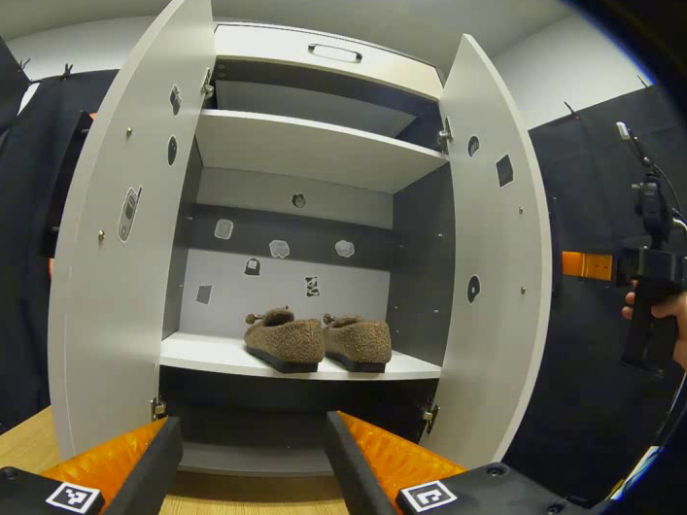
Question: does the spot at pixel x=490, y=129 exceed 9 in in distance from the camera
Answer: Yes.

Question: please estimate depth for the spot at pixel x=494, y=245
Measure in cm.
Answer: 45.2 cm.

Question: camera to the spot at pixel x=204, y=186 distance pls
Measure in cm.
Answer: 67.7 cm.

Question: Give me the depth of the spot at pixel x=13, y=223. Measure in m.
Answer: 0.498 m.

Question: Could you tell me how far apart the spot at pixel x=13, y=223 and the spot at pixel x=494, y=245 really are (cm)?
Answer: 115.3 cm.

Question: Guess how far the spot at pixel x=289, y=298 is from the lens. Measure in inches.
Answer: 28.8 in.

